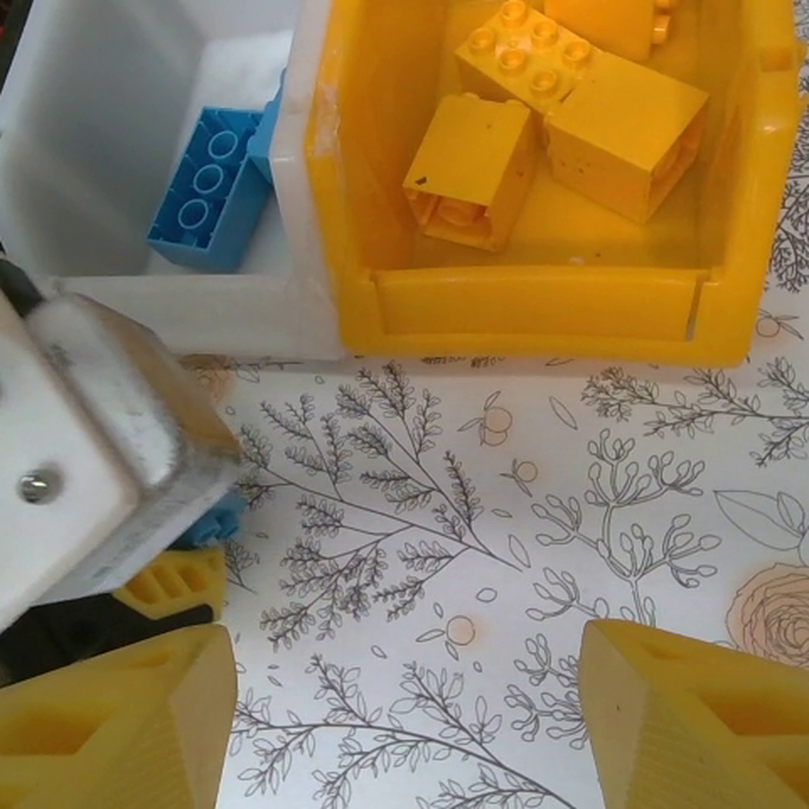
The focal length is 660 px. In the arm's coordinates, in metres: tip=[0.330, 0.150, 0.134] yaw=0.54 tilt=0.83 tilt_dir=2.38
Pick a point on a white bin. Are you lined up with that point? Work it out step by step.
White bin: pixel (245, 304)
Spot straight below the gripper: (515, 646)
Gap right in the picture: about -0.074 m
Gap up in the picture: about 0.107 m
Picture right, in the arm's axes = (cos(yaw), sin(yaw)) = (cos(0.54), sin(0.54)) = (0.858, 0.514)
Picture up, in the arm's axes = (-sin(yaw), cos(yaw)) = (-0.514, 0.858)
Move = gap right * picture right + gap up * picture up = -0.074 * (0.858, 0.514) + 0.107 * (-0.514, 0.858) = (-0.118, 0.054) m
New position = tip + move = (0.330, 0.150) + (-0.118, 0.054) = (0.212, 0.204) m
Distance to move = sqrt((-0.118)^2 + 0.054^2) = 0.130 m
Lined up (within 0.02 m)? 0.130 >= 0.02, so no
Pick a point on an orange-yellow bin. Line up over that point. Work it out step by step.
Orange-yellow bin: pixel (530, 304)
Spot straight below the gripper: (515, 646)
Gap right in the picture: about 0.017 m
Gap up in the picture: about 0.092 m
Picture right, in the arm's axes = (cos(yaw), sin(yaw)) = (cos(0.54), sin(0.54)) = (0.858, 0.514)
Picture up, in the arm's axes = (-sin(yaw), cos(yaw)) = (-0.514, 0.858)
Move = gap right * picture right + gap up * picture up = 0.017 * (0.858, 0.514) + 0.092 * (-0.514, 0.858) = (-0.033, 0.088) m
New position = tip + move = (0.330, 0.150) + (-0.033, 0.088) = (0.297, 0.238) m
Distance to move = sqrt((-0.033)^2 + 0.088^2) = 0.094 m
Lined up already (within 0.02 m)? 0.094 >= 0.02, so no
